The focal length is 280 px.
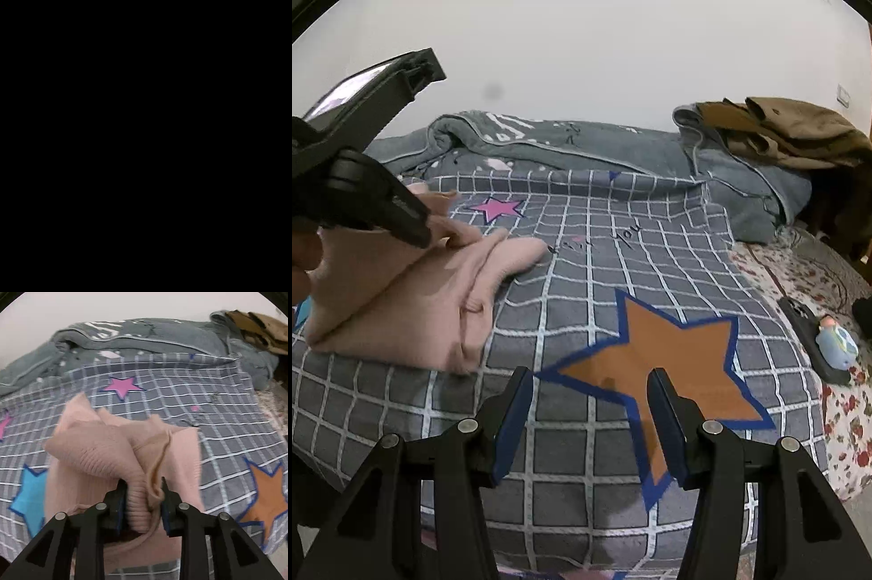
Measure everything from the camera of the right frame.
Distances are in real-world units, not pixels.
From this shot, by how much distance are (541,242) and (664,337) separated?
0.175 meters

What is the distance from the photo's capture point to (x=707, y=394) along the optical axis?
0.185m

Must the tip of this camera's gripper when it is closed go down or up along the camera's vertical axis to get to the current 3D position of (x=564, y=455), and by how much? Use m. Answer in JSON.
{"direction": "down", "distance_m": 0.066}

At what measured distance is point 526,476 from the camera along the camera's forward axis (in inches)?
5.82

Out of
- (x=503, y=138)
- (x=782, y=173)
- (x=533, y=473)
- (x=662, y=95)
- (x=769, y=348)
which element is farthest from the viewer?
(x=662, y=95)

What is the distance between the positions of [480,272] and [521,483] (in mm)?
185

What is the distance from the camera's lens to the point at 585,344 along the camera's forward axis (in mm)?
212

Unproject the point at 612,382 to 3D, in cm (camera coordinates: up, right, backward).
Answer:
(-6.7, 2.2, -19.0)

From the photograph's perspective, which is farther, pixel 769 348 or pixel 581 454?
pixel 769 348

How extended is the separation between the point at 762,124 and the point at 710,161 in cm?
15.7

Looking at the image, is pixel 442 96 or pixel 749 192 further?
pixel 442 96

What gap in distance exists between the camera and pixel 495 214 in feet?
1.587

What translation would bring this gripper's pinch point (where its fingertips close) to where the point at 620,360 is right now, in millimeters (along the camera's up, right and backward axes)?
(-10, 24, -74)

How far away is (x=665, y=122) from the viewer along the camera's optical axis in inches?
30.84

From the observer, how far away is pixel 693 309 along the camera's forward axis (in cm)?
25.4

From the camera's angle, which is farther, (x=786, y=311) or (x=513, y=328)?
(x=786, y=311)

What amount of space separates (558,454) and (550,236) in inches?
12.40

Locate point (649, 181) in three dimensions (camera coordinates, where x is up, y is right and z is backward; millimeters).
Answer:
(218, 135, -511)

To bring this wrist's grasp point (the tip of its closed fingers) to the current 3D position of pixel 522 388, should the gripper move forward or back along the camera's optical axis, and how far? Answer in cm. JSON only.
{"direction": "back", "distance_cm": 3.2}

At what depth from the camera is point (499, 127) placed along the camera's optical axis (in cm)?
63.9

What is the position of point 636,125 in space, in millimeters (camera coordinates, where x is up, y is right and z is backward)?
(559, 178, -803)

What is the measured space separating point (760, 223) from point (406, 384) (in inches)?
25.71

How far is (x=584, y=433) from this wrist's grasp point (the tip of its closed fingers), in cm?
6.8

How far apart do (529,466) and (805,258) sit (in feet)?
2.272

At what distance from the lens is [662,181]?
0.510 metres

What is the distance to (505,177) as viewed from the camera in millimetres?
531

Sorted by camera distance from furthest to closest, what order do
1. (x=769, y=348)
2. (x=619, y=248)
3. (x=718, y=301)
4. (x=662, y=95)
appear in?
(x=662, y=95) > (x=619, y=248) > (x=718, y=301) > (x=769, y=348)
